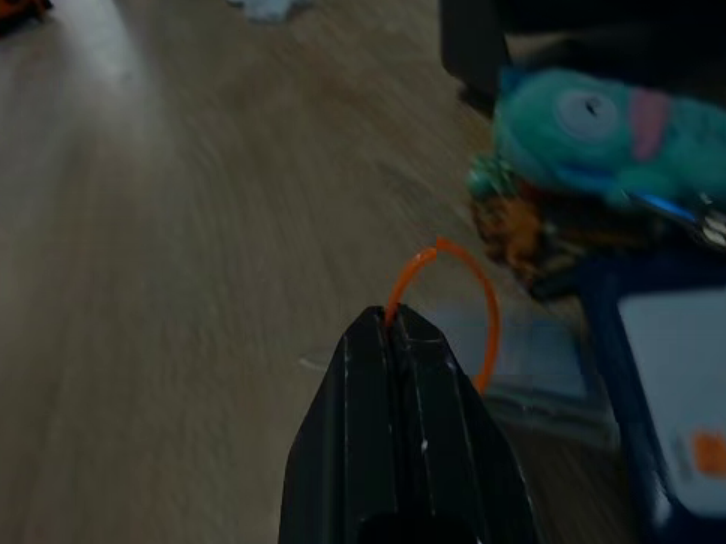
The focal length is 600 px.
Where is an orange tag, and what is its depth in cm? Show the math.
Location: (716, 460)
Endpoints: (715, 432), (715, 477)
Span in pixels = 477 - 432 = 45 px
Real span ≈ 1.1 cm
Depth = focal length × real span / span in pixels = 600 × 1.1 / 45 = 14.7 cm
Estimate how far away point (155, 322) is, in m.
0.26
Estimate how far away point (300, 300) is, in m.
0.24
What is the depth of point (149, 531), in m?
0.18
